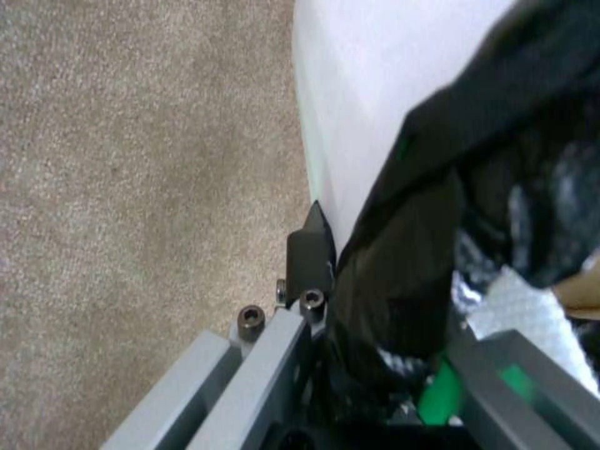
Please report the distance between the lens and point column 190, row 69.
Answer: about 297 millimetres
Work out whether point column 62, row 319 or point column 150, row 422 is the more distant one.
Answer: point column 62, row 319
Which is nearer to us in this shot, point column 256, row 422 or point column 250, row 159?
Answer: point column 256, row 422
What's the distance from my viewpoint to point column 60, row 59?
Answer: about 234 millimetres
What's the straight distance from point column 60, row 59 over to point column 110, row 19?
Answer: about 46 millimetres
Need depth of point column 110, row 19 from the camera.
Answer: about 251 millimetres
